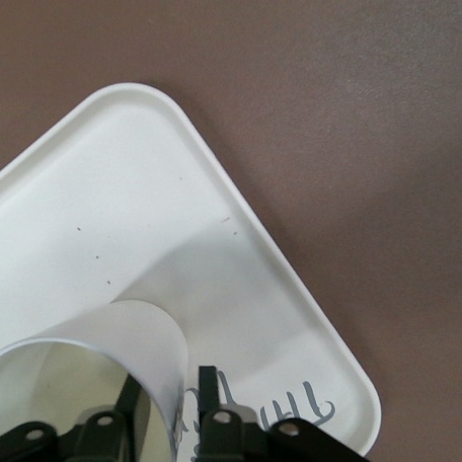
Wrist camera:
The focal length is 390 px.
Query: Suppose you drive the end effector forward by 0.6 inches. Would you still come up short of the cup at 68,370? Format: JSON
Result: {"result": true}
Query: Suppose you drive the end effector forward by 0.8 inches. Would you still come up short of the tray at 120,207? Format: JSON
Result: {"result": true}
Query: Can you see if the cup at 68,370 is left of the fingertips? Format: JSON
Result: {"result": true}
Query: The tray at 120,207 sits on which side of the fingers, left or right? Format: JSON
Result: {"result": "left"}
